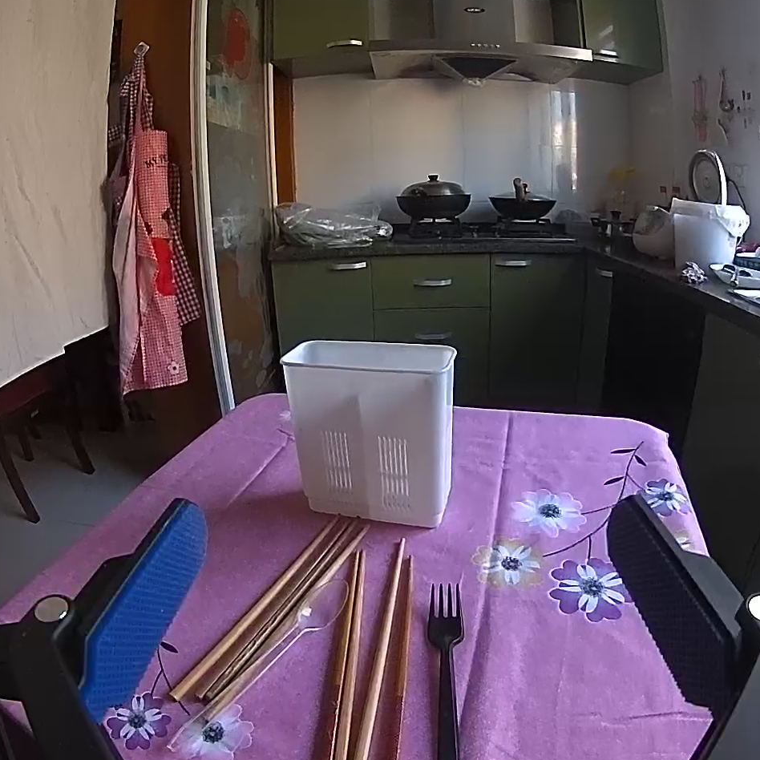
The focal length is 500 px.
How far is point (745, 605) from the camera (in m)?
0.061
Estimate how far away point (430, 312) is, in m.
1.987
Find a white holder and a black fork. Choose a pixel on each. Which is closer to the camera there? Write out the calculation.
White holder: pixel (369, 430), depth ≈ 41.4 cm
Black fork: pixel (446, 683), depth ≈ 27.8 cm
Comparison: 27.8 < 41.4
Answer: black fork
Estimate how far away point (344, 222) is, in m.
1.961
